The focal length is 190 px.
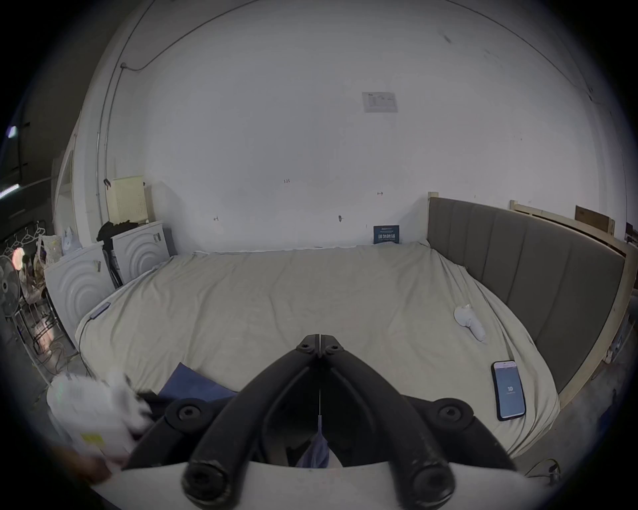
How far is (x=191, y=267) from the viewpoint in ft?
3.412

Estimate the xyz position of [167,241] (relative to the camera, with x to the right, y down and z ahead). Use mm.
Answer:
(-1487, -132, 1464)

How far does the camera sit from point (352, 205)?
3.966ft

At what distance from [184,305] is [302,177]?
1.014 metres

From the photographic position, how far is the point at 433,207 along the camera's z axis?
37.96 inches

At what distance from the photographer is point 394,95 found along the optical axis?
905 millimetres

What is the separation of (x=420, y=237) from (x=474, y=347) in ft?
3.289

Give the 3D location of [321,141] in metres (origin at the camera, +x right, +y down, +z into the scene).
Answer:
(0.016, -0.745, 1.092)

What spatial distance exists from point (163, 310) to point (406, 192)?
4.856 ft

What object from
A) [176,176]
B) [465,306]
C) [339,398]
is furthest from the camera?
[176,176]

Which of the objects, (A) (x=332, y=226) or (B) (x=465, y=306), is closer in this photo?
(B) (x=465, y=306)

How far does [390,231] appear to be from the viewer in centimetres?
122.4

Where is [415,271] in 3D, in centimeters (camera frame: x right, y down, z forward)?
(40.3, 6.8, 72.3)

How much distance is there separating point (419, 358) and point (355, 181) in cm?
107.3

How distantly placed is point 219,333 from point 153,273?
0.953 meters

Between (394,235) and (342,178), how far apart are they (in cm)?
52.3

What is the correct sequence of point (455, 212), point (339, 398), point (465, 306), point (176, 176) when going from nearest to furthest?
1. point (339, 398)
2. point (465, 306)
3. point (455, 212)
4. point (176, 176)

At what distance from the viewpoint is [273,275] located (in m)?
0.863

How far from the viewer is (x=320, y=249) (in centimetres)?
119.4

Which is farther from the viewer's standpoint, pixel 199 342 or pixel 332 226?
pixel 332 226

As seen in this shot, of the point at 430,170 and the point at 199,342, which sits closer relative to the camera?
the point at 199,342

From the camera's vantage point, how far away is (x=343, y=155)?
1.108 meters

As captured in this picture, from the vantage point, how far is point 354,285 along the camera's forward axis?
2.314 ft
